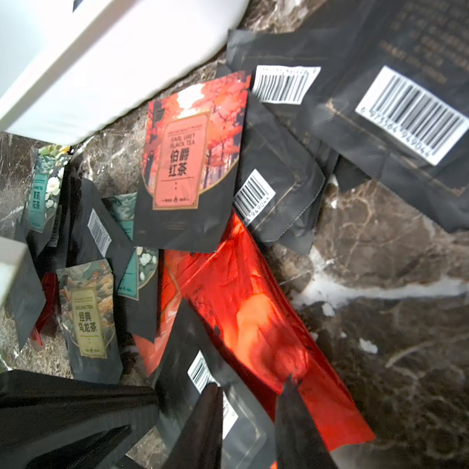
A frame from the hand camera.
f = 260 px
To get the tool pointing straight at the red foil sachet at (260,325), which way do I go and by how much? Use a full sentence. To aim the arm at the red foil sachet at (260,325), jog it 0.6 cm right and 0.8 cm up.
how far do I still have to push forward to be even with the red foil sachet at (260,325)
Use a full sentence. The along-axis distance from the fingertips to the red foil sachet at (260,325) works out to 2.3 cm.
